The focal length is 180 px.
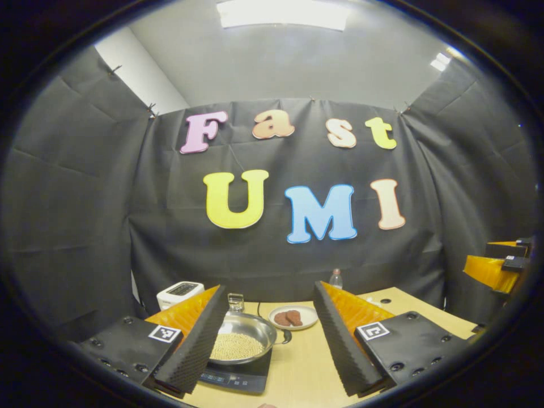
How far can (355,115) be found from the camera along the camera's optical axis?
1.033m

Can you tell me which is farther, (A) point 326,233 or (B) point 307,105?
(B) point 307,105

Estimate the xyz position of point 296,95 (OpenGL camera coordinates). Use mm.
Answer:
(353, 1748, -2122)

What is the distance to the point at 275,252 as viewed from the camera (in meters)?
0.884

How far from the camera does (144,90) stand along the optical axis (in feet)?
3.931

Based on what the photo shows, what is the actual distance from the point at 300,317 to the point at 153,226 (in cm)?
95.7

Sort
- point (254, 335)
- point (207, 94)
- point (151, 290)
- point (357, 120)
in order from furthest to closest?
point (207, 94)
point (357, 120)
point (151, 290)
point (254, 335)

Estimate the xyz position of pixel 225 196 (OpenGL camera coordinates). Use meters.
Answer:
(-0.247, 0.043, -0.935)

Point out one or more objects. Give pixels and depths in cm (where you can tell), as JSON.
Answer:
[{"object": "steel pot", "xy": [243, 338], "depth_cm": 42.7}, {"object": "black induction cooktop", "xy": [238, 378]}]

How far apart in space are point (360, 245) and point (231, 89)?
2.559 metres

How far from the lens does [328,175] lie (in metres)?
0.953

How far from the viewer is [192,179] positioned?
957 mm

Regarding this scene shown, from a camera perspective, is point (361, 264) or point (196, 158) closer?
point (361, 264)

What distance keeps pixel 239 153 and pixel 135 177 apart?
2.399 ft

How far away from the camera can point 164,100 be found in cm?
157.9

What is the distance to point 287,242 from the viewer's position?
0.891m

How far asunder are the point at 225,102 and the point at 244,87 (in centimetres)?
132.7

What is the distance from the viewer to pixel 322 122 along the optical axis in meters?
1.017
